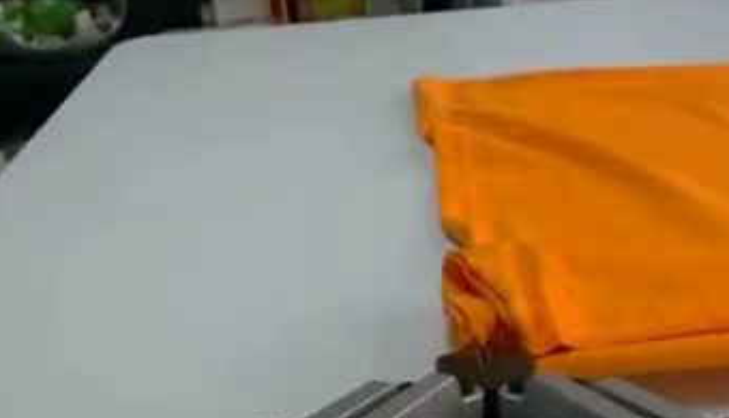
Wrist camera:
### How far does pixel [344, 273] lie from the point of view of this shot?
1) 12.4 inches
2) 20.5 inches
1

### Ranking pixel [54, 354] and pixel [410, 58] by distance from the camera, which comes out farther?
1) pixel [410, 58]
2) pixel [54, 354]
1

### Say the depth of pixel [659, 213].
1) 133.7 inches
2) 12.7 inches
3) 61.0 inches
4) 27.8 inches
2

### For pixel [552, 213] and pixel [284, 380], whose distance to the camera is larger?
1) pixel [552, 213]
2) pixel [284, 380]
1

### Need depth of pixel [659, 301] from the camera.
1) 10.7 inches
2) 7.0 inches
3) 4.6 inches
1

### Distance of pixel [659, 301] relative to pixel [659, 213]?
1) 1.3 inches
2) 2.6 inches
2

